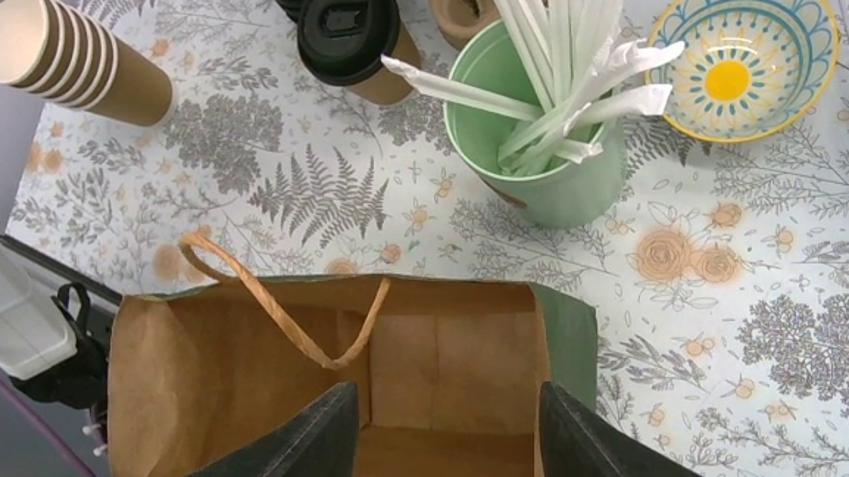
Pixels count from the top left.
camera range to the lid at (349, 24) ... 44 centimetres
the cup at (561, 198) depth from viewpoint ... 39 centimetres
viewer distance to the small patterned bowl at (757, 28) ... 43 centimetres
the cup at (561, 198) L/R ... right
